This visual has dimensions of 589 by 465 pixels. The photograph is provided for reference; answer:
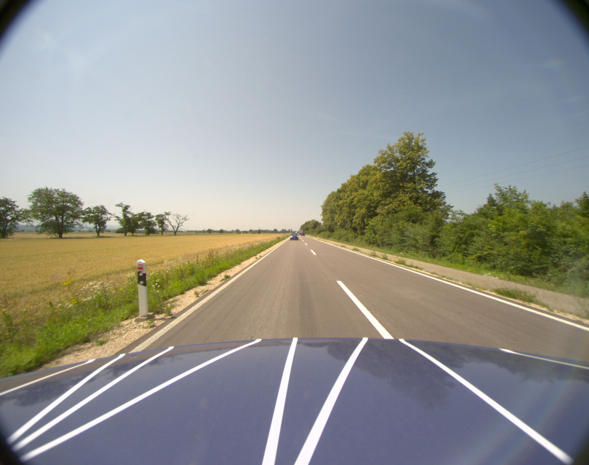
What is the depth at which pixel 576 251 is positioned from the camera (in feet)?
23.8

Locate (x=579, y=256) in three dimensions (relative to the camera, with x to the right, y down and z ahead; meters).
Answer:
(9.77, 0.76, 7.11)

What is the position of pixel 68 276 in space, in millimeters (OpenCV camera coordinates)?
(-9944, 1811, 9041)

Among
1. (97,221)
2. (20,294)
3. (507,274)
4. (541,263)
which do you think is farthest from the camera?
(97,221)

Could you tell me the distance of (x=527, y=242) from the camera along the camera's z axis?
8377 millimetres

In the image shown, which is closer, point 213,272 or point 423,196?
point 213,272

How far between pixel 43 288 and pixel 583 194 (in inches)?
1106

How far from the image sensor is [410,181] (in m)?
24.8

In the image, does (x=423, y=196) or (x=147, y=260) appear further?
(x=423, y=196)

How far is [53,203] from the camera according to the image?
2267 inches

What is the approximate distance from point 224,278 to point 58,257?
15.8 m

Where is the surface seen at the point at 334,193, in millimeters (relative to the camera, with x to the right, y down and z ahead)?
(12581, -13207, 66295)

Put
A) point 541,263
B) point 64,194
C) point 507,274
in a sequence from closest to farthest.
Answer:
point 541,263 < point 507,274 < point 64,194

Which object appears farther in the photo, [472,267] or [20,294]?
[472,267]

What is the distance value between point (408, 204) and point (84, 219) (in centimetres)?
8732

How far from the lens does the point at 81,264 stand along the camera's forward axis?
12.2 m

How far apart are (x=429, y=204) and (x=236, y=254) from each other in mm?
23116

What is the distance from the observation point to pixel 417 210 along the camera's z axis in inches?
810

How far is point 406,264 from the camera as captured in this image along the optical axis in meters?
12.0

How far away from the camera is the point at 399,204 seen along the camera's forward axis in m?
24.5

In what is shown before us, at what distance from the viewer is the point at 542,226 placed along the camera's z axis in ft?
26.5

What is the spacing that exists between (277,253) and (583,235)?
1503 cm

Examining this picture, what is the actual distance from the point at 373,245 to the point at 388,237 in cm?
640
